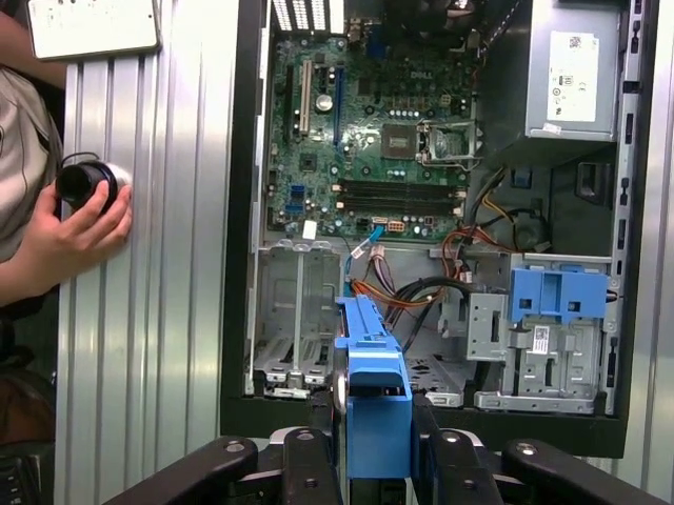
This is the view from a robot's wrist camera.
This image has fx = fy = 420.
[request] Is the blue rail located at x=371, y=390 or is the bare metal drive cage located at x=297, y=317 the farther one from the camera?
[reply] bare metal drive cage
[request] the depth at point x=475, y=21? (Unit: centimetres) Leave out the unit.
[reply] 40.4
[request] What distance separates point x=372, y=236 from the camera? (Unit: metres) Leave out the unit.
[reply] 0.463
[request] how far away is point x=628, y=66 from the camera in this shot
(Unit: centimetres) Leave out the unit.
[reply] 35.6
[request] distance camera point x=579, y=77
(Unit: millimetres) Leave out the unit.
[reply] 365
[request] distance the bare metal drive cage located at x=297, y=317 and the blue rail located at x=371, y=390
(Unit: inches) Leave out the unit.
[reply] 9.8
